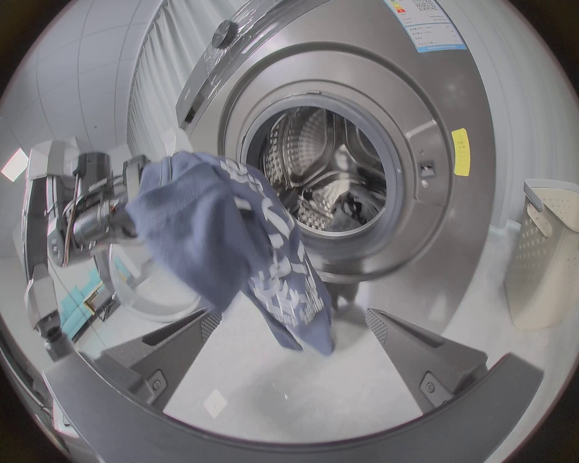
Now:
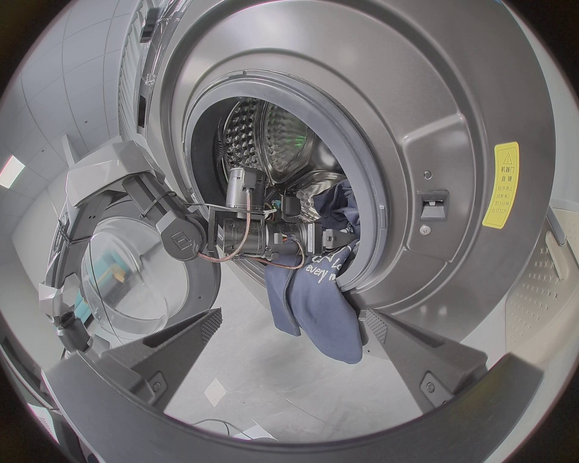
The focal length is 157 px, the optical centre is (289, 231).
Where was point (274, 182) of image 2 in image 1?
[293, 185]
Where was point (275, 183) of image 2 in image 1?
[293, 186]
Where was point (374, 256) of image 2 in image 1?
[396, 208]
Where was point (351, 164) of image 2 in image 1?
[380, 148]
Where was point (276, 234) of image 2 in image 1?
moved
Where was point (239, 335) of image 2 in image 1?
[255, 333]
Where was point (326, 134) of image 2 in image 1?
[367, 132]
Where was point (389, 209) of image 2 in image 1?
[403, 174]
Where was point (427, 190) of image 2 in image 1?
[422, 160]
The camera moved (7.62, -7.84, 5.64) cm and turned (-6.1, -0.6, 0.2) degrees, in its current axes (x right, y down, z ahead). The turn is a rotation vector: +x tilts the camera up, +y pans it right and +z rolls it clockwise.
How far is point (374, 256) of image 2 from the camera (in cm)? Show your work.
Match in image 1: (396, 208)
Lens distortion: too large to triangulate
Estimated depth ≈ 13.7 cm
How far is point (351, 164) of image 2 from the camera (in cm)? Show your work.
Match in image 1: (380, 148)
Lens distortion: too large to triangulate
Estimated depth ≈ 10.0 cm
